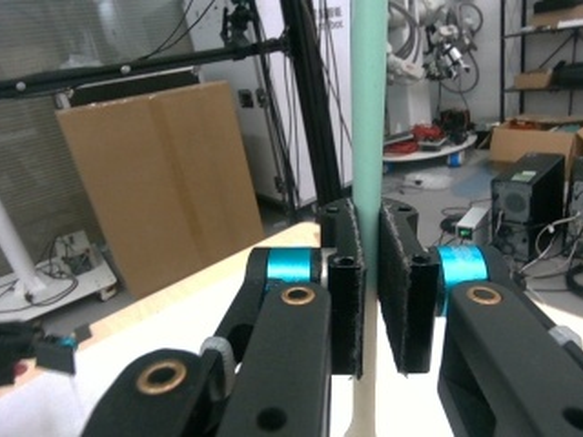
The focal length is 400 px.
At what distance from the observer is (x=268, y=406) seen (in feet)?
0.15

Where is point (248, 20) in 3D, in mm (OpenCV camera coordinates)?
(-132, -624, 1258)

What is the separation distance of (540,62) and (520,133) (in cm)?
92.0

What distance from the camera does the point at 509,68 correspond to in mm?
2932

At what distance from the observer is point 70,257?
7.204 feet

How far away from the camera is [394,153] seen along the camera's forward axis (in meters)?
2.90

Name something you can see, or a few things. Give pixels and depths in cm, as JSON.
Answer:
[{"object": "green handle", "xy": [368, 128], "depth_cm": 9.0}]

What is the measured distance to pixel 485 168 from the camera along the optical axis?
8.674 ft

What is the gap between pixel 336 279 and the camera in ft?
0.26

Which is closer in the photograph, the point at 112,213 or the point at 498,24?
the point at 112,213

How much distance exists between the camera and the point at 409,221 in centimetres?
9.5

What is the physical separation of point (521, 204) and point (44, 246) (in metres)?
2.51

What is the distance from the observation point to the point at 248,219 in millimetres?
2186

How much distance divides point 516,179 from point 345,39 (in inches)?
50.59

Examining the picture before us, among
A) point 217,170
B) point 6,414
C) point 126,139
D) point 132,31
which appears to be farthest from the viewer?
point 132,31

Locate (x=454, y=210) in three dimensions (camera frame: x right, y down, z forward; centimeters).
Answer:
(92.0, -4.6, 215.9)

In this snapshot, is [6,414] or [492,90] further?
[492,90]

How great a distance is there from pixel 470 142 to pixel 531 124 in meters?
0.52
